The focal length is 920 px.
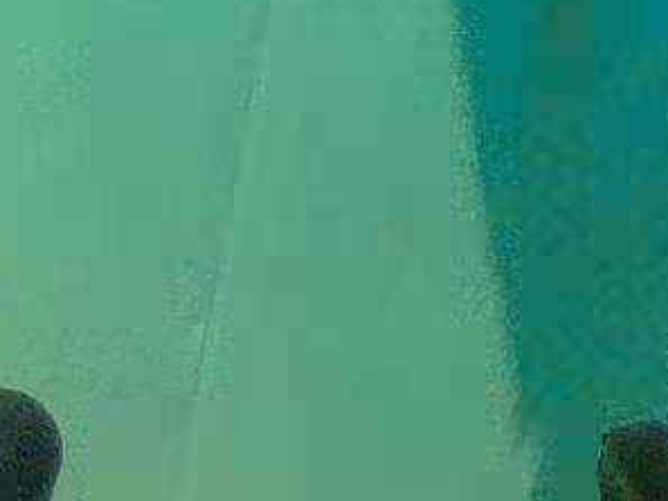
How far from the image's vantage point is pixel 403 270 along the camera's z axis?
18.0 cm

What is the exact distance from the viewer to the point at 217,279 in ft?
0.554

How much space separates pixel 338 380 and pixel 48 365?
59 mm

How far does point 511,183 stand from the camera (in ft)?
0.583

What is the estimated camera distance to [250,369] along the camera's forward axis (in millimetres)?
180

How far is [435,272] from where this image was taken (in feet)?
0.599

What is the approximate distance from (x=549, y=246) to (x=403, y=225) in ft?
0.104

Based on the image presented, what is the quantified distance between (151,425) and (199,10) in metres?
0.081

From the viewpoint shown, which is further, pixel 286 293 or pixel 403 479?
pixel 403 479

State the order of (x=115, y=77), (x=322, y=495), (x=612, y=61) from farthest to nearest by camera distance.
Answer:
(x=322, y=495), (x=612, y=61), (x=115, y=77)

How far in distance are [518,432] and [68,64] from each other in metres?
0.127

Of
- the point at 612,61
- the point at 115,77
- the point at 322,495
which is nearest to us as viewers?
the point at 115,77

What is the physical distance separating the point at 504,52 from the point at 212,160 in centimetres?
5.3

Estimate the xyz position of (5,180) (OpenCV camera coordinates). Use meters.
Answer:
(-0.054, -0.012, 0.149)

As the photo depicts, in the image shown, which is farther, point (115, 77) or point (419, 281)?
point (419, 281)

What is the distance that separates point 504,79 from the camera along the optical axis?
6.61 inches

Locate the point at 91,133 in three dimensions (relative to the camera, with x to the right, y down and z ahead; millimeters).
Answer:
(-40, -19, 150)

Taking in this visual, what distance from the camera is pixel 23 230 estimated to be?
0.154 metres

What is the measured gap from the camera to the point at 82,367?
0.553ft

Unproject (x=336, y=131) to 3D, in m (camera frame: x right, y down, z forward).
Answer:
(0.000, -0.020, 0.163)

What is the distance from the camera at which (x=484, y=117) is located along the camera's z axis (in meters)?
0.170

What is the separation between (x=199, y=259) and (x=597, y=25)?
0.263 ft
